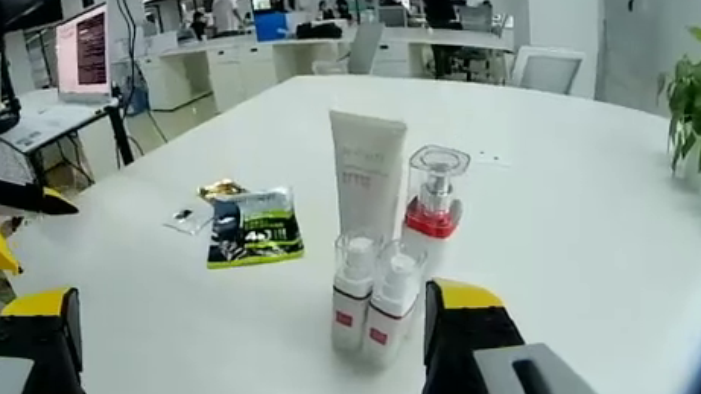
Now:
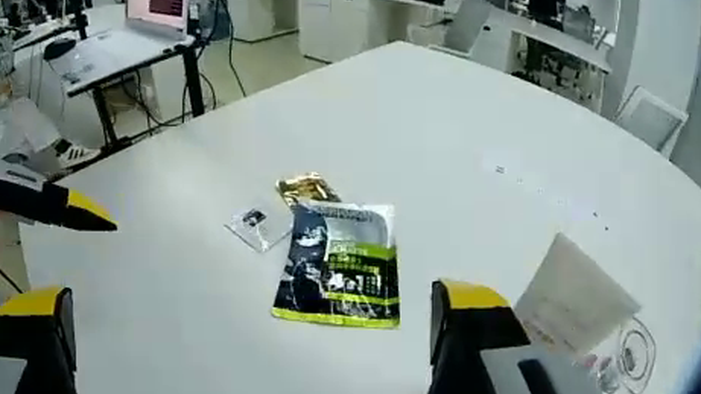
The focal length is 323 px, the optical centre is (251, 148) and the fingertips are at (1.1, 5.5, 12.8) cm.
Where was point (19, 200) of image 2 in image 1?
[8, 194]
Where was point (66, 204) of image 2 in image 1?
[43, 194]
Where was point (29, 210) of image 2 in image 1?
[16, 202]
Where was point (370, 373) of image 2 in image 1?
[289, 288]
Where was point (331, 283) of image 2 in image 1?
[247, 238]
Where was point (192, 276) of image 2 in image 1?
[143, 258]
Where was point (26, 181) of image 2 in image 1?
[14, 180]
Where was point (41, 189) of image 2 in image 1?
[25, 185]
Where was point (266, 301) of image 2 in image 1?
[202, 261]
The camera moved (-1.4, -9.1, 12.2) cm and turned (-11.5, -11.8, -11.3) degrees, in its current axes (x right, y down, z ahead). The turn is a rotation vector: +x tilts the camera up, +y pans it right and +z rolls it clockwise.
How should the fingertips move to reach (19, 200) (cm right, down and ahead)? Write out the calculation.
Same point in image 1: (8, 194)
Lens distortion: too large to triangulate
Depth ≈ 19.9 cm
Right of the camera ≈ -17.9 cm
Down from the camera ≈ 4.0 cm
Offset = (right, down, depth) - fingertips = (-17.9, 4.0, 19.9) - (1.1, 5.5, 12.8) = (-19.0, -1.5, 7.1) cm
Is that point where the fingertips would close? no
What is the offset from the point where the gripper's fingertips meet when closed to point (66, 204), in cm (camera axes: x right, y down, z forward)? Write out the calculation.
Same point in image 1: (43, 194)
Lens distortion: large, but it mostly cancels out here
With the camera's turn undone = (43, 194) rotated by (11.5, 11.8, 11.3) degrees = (128, 96)
Disparity in y = 96 - 204 = -108 px
Pixels from centre = 96 - 148 = -52 px
Depth = (focal length · move down - pixels from centre · move ahead) / disparity = (323 · (-9.1) - (-52) · 12.2) / (-108) = (-2939.3 - (-634.4)) / (-108) = -2304.9 / (-108) = 21.3 cm
Right of the camera ≈ -14.0 cm
Down from the camera ≈ 4.3 cm
Offset = (right, down, depth) - fingertips = (-14.0, 4.3, 21.3) - (1.1, 5.5, 12.8) = (-15.1, -1.2, 8.5) cm
Is that point where the fingertips would close? no
